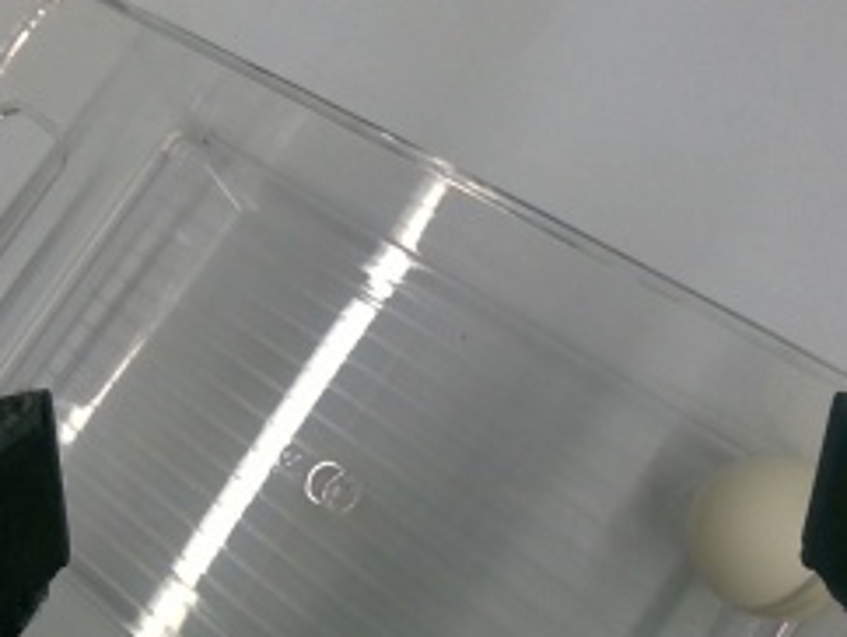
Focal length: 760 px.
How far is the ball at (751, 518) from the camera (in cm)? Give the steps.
Physical size: about 3.5 cm
Edges: (747, 462), (759, 609)
Size in pixels = sqrt((759 - 747)^2 + (609 - 462)^2) = 147 px
Depth = focal length * physical size / size in pixels = 760 * 3.5 / 147 = 18.1 cm
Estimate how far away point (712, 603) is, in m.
0.215
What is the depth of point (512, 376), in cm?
24.1
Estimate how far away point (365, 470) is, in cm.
24.4
